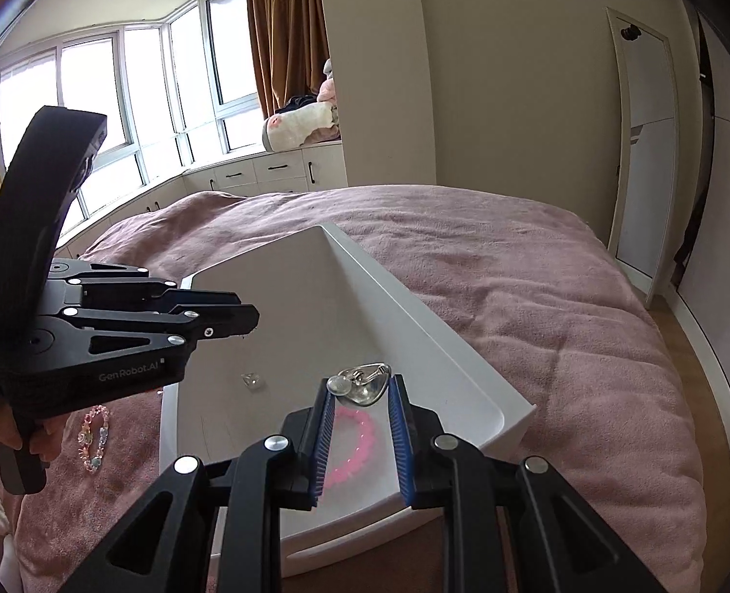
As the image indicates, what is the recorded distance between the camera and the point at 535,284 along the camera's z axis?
32.3cm

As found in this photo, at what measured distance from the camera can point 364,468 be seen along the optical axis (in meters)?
0.194

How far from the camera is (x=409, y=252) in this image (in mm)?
409

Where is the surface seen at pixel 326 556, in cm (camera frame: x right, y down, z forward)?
(-2.0, 13.7, 11.2)

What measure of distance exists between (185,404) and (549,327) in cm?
32.5

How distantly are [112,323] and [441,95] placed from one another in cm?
120.4

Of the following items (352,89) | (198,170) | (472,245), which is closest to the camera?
(472,245)

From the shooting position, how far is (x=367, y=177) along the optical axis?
1.172 metres

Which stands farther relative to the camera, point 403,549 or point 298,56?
point 298,56

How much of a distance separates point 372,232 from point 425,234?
3.32 inches

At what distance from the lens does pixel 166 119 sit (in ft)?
6.646

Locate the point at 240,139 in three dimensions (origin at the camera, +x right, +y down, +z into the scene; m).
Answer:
(-1.068, -1.367, 2.171)

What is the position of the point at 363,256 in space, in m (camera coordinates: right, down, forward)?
(-0.001, -0.033, 0.246)

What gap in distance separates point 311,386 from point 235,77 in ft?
8.675

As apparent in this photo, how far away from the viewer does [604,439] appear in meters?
0.148

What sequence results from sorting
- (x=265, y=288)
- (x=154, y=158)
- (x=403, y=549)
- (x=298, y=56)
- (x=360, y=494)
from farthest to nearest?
(x=154, y=158) → (x=298, y=56) → (x=265, y=288) → (x=360, y=494) → (x=403, y=549)

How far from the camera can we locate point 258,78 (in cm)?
164.2

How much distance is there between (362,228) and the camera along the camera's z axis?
0.487 metres

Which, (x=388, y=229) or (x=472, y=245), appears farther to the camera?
(x=388, y=229)

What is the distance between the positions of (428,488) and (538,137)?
1277 millimetres

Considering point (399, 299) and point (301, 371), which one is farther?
point (301, 371)

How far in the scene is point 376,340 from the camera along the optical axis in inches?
10.65

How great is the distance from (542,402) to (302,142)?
1622mm
